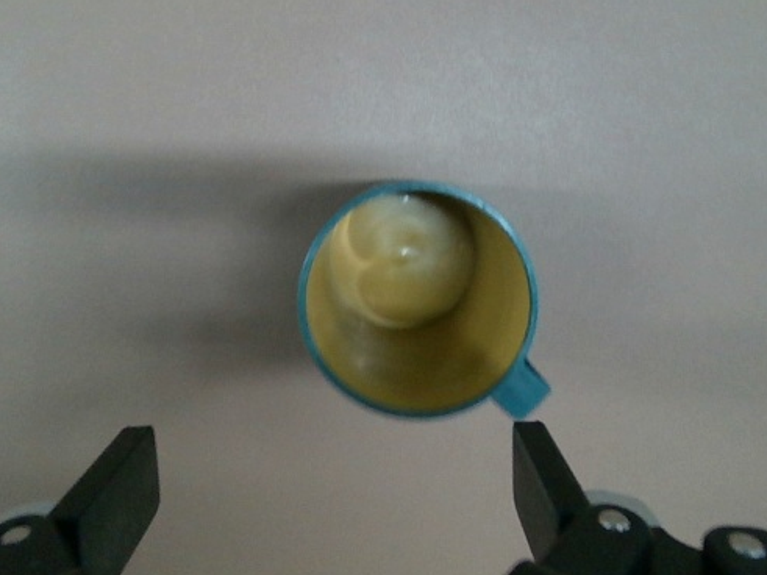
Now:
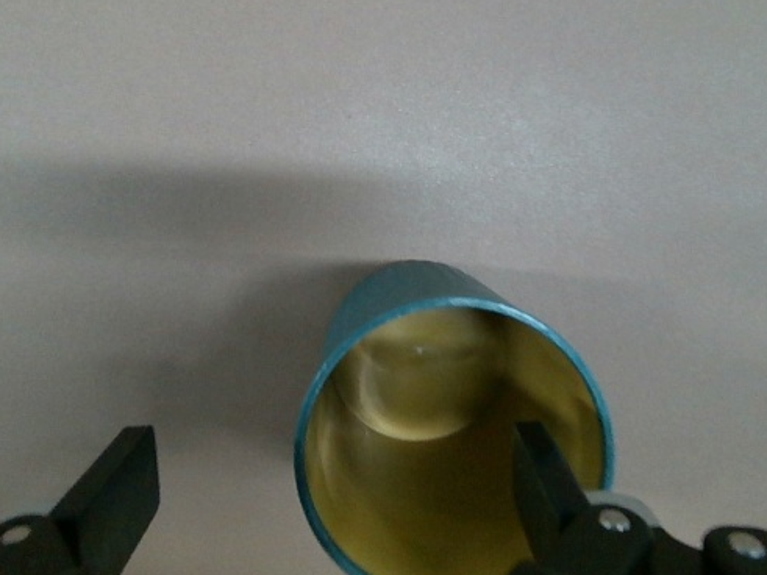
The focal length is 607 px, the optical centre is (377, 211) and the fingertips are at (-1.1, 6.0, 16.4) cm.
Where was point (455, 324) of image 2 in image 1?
[432, 227]
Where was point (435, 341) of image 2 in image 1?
[415, 244]
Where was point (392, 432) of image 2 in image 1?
[385, 322]
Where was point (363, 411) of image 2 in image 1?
[360, 309]
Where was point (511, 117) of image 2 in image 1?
[473, 56]
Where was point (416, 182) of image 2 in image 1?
[392, 113]
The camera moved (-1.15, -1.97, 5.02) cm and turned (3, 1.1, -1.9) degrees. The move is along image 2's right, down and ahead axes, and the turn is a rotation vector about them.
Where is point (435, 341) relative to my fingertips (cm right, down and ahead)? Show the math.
Match in image 1: (415, 244)
Lens distortion: small
Without the rotation = (415, 244) rotated by (-3, -1.1, 1.9) degrees = (402, 277)
Parallax in y = 277 − 341 = -64 px
Pixels from centre = 277 − 211 = 66 px
Depth = (focal length × move down − pixels from centre × move ahead) / parallax = (607 × (-1.97) − 66 × 5.02) / (-64) = (-1195.79 − 331.32) / (-64) = -1527.11 / (-64) = 23.9 cm
Right of the camera = (x − centre x) × depth / focal length = (435 − 377) × 23.9 / 607 = 2.3 cm
Down from the camera = (y − centre y) × depth / focal length = (341 − 211) × 23.9 / 607 = 5.1 cm
Offset = (right, down, depth) − fingertips = (2.3, 5.1, 23.9) − (-1.1, 6.0, 16.4) = (3.4, -0.9, 7.5) cm
Would closing now pinch that exact spot? no
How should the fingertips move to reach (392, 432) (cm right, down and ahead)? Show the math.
Match in image 1: (385, 322)
Lens distortion: small
Without the rotation = (385, 322) rotated by (-3, -1.1, 1.9) degrees = (369, 355)
Parallax in y = 355 − 432 = -77 px
Pixels from centre = 355 − 211 = 144 px
Depth = (focal length × move down − pixels from centre × move ahead) / parallax = (607 × (-1.97) − 144 × 5.02) / (-77) = (-1195.79 − 722.88) / (-77) = -1918.67 / (-77) = 24.9 cm
Right of the camera = (x − centre x) × depth / focal length = (392 − 377) × 24.9 / 607 = 0.6 cm
Down from the camera = (y − centre y) × depth / focal length = (432 − 211) × 24.9 / 607 = 9.1 cm
Offset = (right, down, depth) − fingertips = (0.6, 9.1, 24.9) − (-1.1, 6.0, 16.4) = (1.7, 3.1, 8.5) cm
Would closing now pinch that exact spot? no
